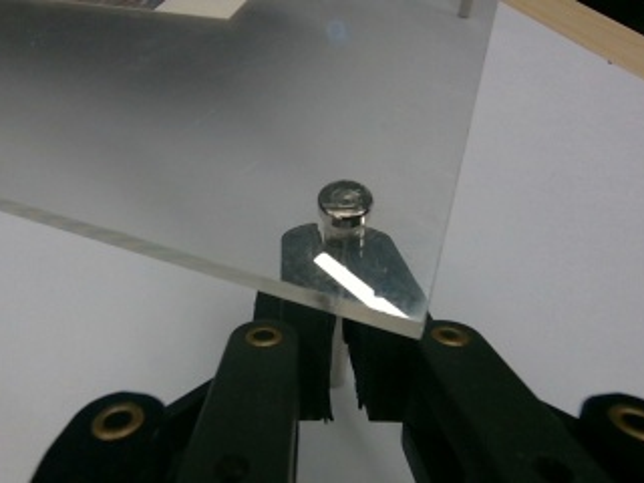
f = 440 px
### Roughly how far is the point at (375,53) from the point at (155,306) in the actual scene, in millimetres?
143 millimetres.

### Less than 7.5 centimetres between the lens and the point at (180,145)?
No.

